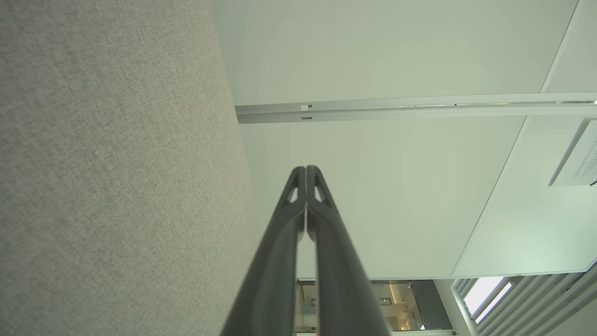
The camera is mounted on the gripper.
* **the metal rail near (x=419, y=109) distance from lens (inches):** 26
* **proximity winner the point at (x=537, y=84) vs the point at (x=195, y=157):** point at (x=195, y=157)
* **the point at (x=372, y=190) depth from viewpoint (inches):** 33
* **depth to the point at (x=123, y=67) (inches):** 6
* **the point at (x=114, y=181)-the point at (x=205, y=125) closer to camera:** point at (x=114, y=181)
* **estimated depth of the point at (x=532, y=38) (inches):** 23
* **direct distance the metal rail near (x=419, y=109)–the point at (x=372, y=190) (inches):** 13
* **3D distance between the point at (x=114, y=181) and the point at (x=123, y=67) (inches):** 3
